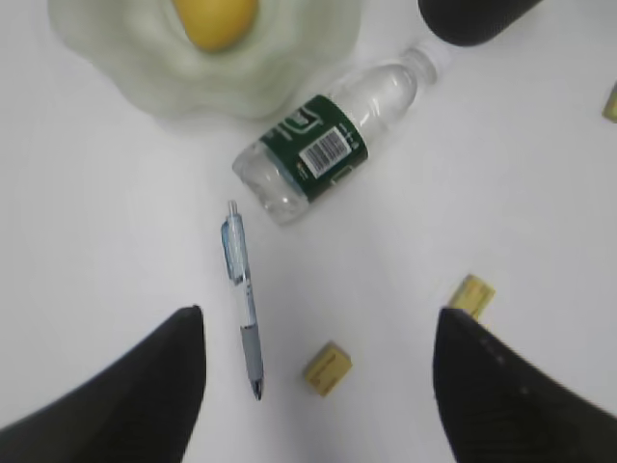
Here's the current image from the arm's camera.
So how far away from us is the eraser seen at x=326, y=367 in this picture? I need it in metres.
0.352 meters
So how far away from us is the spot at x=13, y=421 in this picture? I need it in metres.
0.333 meters
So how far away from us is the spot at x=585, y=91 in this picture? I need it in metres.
0.390 meters
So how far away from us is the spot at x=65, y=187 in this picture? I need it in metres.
0.343 meters
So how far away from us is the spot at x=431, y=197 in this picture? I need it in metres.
0.373 meters
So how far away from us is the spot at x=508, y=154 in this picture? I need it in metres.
0.381 meters
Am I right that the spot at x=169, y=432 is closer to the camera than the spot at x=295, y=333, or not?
yes
